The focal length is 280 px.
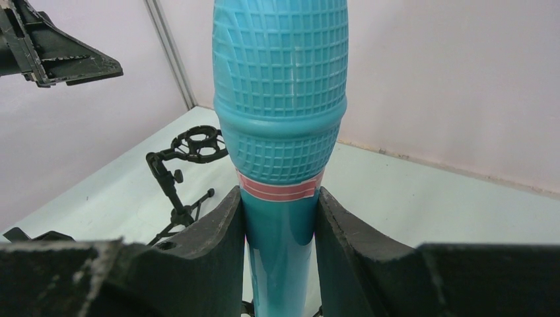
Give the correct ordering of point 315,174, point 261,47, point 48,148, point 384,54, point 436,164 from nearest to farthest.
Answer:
point 261,47 → point 315,174 → point 384,54 → point 436,164 → point 48,148

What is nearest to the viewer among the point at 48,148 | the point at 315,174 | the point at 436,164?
the point at 315,174

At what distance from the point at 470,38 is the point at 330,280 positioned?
19.89 inches

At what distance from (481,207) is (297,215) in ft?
1.676

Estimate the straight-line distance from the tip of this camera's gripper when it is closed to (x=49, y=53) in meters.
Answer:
0.346

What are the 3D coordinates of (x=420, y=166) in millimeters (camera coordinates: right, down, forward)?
(285, 14, 585)

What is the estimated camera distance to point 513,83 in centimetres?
44.8

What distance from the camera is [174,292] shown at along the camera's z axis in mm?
52

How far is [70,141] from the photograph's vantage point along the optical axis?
73.3 cm

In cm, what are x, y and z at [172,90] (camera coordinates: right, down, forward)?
(-36.3, -22.9, 93.8)

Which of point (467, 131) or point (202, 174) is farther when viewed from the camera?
point (202, 174)

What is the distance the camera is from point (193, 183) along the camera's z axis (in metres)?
0.651

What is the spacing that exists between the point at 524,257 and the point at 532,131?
0.593m

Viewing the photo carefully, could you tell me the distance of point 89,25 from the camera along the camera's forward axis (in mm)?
697

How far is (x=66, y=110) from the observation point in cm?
70.7

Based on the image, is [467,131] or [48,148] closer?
[467,131]

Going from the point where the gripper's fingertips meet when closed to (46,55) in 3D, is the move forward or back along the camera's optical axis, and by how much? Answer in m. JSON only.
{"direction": "forward", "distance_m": 0.172}

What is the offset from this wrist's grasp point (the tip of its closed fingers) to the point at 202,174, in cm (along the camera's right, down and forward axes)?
(-18.8, 1.8, 52.2)

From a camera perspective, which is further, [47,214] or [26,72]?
[47,214]

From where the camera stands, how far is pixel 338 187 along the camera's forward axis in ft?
1.893

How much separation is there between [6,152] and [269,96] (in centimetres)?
83.5

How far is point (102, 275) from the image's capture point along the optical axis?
0.032 metres

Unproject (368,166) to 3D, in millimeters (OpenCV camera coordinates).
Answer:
(186, 13, 610)

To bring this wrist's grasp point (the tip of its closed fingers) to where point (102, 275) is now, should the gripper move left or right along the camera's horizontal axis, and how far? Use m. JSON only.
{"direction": "left", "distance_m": 0.020}

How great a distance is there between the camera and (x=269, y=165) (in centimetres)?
9.0

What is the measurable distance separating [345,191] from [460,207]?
20.1 cm

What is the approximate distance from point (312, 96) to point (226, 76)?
24 millimetres
